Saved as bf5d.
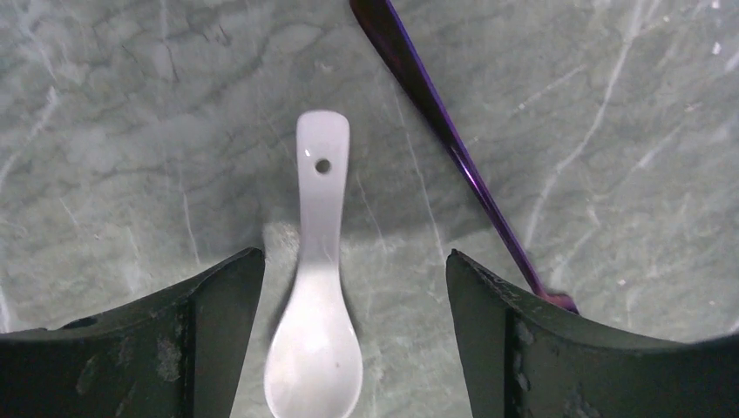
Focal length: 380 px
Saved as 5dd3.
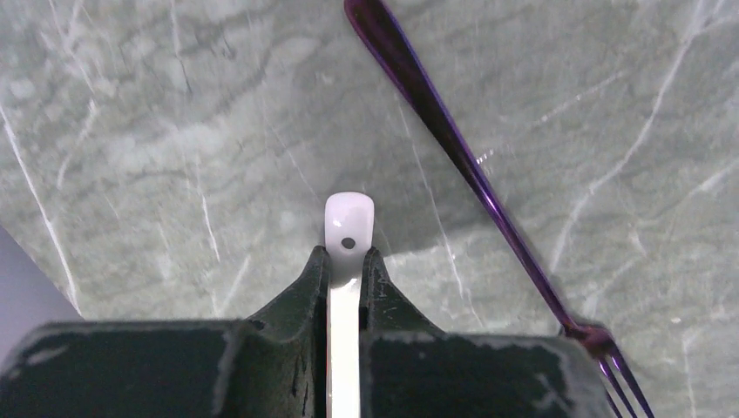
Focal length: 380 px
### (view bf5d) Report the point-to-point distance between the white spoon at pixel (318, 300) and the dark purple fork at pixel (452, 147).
about 84 millimeters

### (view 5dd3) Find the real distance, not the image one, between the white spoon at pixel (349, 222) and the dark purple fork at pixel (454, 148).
about 47 millimeters

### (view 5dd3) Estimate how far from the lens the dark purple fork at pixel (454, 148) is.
about 128 millimeters

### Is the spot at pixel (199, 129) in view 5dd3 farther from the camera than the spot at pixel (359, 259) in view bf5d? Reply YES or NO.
NO

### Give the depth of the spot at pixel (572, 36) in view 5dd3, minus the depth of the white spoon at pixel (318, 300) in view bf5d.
-50 millimeters

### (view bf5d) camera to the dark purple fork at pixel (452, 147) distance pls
about 140 millimeters

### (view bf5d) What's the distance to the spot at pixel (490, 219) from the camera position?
about 158 millimeters

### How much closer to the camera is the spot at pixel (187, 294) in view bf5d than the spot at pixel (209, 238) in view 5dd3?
66 millimeters

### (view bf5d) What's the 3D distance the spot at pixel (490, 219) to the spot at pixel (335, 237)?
about 65 millimeters

